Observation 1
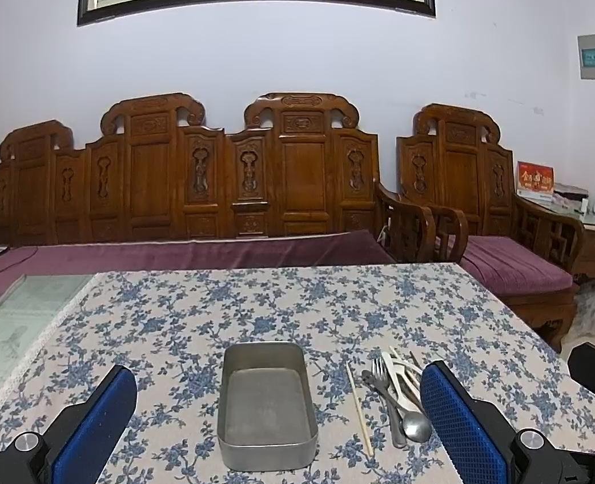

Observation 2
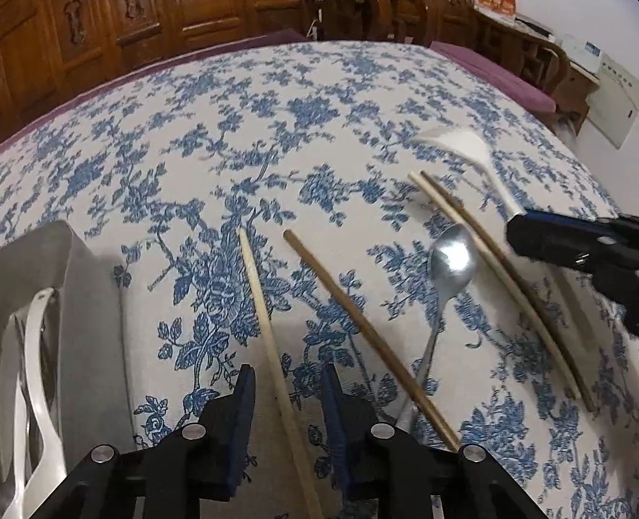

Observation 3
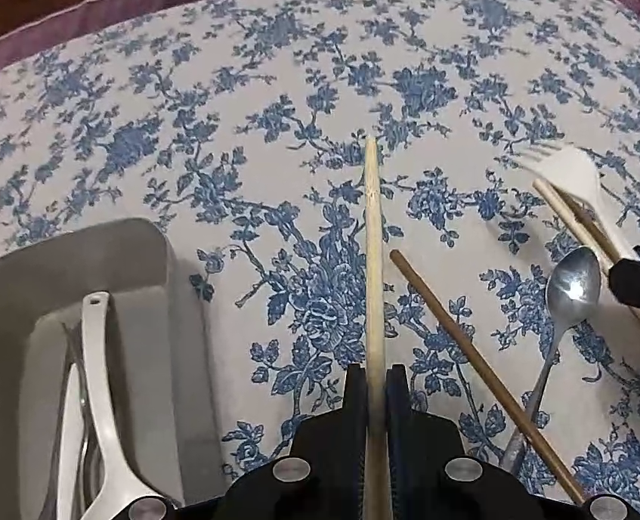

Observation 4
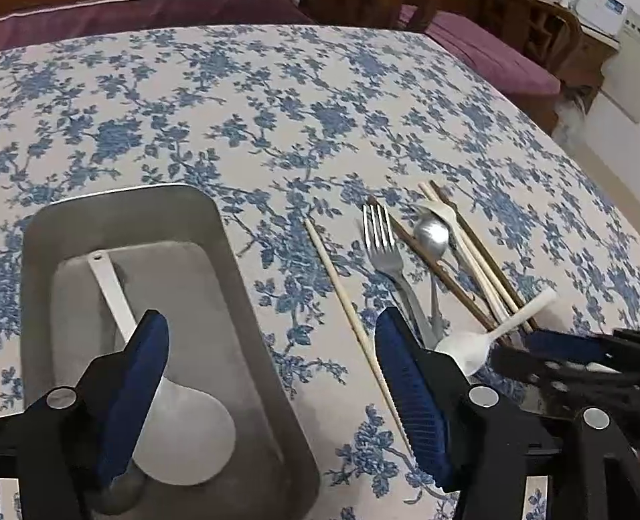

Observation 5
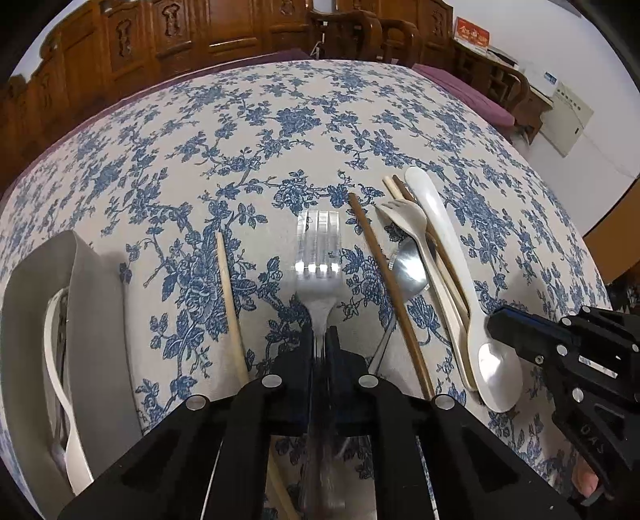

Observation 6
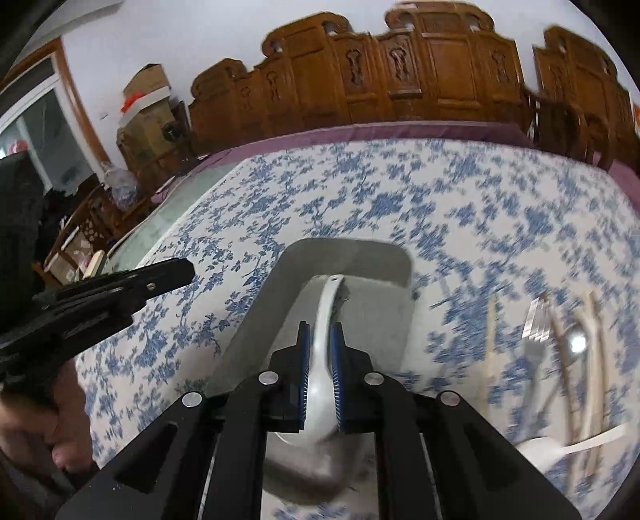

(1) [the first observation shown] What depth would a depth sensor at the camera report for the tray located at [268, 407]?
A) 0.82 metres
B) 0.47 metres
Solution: B
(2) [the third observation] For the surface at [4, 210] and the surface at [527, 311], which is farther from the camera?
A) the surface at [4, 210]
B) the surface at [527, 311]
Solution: A
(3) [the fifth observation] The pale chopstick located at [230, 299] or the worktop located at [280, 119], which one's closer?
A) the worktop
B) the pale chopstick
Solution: B
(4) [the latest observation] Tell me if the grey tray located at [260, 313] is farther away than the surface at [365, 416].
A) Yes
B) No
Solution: A
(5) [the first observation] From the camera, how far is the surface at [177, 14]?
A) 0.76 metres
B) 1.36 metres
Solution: B
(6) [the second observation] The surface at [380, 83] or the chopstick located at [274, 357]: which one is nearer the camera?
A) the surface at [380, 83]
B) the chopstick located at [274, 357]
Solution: B
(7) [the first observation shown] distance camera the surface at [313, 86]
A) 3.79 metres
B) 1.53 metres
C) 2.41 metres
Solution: B
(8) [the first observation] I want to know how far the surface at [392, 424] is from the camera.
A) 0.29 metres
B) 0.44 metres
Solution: B
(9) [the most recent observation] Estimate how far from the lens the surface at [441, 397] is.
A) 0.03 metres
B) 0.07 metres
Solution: B
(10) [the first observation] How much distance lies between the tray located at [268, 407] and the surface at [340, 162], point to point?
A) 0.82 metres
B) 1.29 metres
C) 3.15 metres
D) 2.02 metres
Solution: B
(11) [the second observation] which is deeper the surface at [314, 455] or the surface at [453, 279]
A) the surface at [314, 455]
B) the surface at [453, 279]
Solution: B
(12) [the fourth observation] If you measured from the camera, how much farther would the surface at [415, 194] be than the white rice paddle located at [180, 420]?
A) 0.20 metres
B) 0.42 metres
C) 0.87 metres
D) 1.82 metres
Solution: A
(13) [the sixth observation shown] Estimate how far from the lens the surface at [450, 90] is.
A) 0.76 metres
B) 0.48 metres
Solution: A
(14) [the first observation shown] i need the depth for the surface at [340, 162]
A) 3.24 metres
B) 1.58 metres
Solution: B
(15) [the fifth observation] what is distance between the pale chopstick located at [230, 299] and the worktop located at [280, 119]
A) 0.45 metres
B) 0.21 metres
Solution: B
